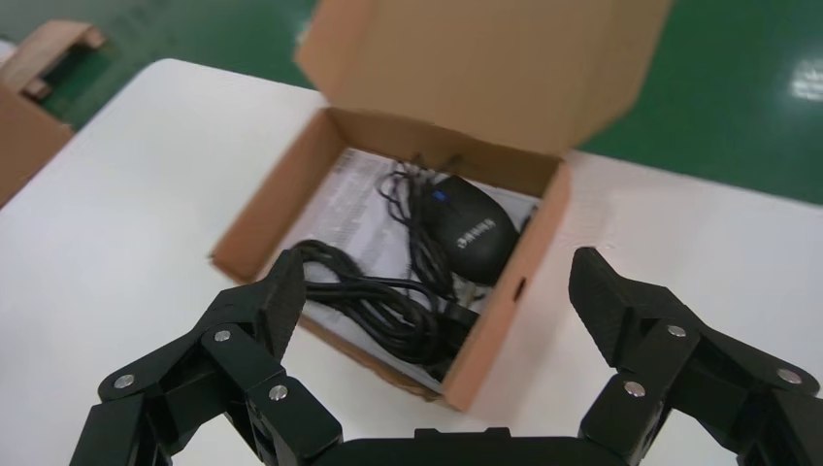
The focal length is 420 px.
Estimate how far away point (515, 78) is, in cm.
31.2
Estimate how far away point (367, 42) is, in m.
0.382
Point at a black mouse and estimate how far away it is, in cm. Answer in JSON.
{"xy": [470, 225], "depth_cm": 29.4}
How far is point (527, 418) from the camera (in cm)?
26.5
